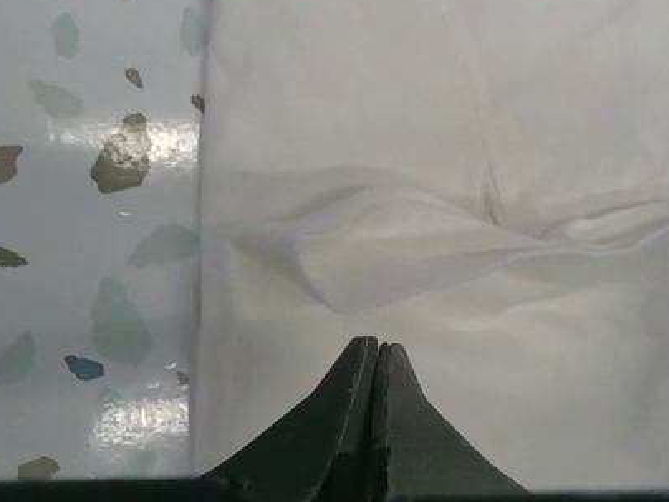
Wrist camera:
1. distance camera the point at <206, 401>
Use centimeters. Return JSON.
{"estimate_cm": 21.3}
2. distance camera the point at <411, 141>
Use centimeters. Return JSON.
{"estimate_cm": 23.2}
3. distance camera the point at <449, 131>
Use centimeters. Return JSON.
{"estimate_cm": 23.7}
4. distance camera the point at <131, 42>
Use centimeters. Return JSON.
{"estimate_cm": 19.6}
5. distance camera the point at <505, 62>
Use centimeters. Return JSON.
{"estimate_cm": 24.3}
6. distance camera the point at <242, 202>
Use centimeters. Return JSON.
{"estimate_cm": 21.2}
